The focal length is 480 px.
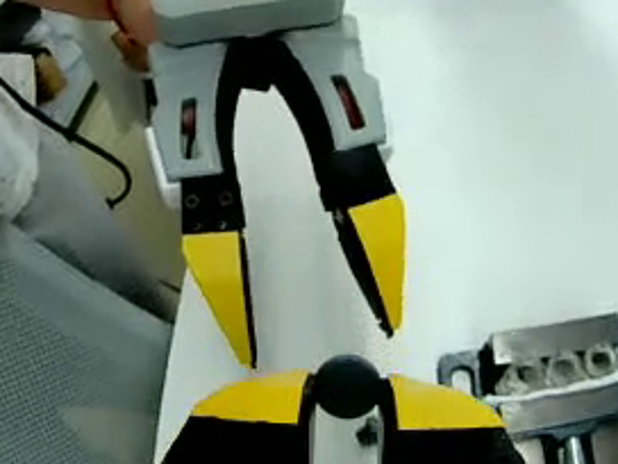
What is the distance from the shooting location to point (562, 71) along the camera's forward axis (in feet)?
1.38

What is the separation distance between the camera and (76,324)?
29.8cm

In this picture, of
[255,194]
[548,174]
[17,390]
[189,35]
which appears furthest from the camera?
[255,194]

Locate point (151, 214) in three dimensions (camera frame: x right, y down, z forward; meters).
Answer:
(-0.480, -0.040, 1.419)

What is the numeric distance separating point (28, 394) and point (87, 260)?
4.70 inches

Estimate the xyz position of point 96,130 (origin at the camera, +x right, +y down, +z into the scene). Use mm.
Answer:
(-838, -367, 1735)

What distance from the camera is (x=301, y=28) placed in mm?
189

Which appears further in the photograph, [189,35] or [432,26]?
[432,26]

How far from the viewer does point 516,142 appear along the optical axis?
384mm

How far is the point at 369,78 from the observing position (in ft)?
0.61

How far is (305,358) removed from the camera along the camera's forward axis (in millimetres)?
319

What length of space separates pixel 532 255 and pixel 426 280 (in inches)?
3.18

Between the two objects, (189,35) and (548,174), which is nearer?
(189,35)

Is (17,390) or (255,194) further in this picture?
(255,194)

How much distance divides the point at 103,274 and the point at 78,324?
74mm

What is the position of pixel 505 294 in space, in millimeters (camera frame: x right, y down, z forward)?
(134, 47, 313)

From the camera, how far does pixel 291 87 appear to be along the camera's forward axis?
19.8cm

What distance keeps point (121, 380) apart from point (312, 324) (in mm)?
144

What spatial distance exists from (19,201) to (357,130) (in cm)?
23.1

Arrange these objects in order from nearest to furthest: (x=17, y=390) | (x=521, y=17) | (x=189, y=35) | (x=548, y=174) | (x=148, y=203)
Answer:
(x=189, y=35)
(x=17, y=390)
(x=548, y=174)
(x=521, y=17)
(x=148, y=203)

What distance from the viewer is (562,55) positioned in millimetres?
434

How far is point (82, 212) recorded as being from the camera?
13.57 inches
